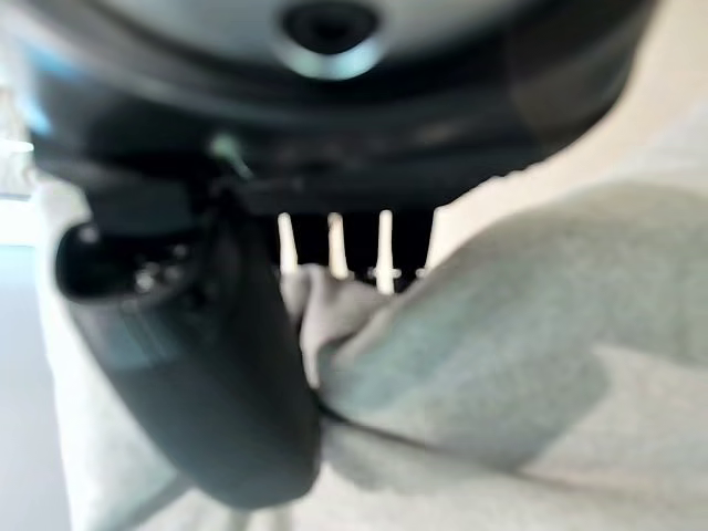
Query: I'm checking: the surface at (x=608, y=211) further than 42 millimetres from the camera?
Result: yep
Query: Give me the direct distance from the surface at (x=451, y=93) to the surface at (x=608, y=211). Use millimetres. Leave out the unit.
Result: 82
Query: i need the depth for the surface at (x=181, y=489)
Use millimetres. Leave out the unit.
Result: 102
